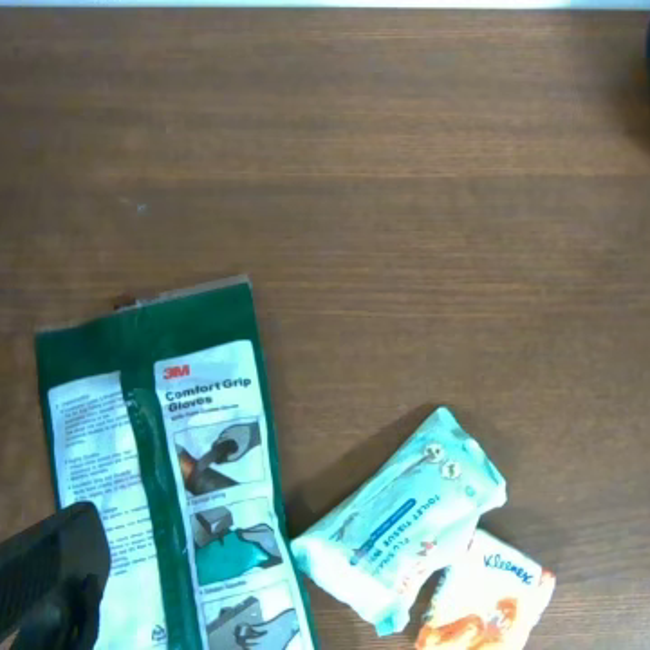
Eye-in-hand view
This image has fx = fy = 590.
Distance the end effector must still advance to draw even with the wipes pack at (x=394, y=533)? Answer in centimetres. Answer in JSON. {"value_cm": 16.6}
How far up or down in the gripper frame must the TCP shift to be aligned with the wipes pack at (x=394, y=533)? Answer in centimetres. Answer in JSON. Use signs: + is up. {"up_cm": -16.9}
